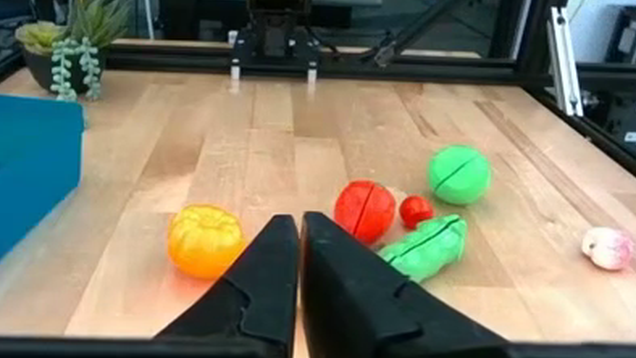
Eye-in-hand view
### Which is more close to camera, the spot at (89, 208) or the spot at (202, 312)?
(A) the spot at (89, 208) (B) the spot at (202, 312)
B

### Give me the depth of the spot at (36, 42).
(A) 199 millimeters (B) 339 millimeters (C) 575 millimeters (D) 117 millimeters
C

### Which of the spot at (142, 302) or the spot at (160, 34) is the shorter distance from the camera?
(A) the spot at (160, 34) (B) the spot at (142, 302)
B

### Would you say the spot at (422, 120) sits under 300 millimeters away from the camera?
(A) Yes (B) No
B

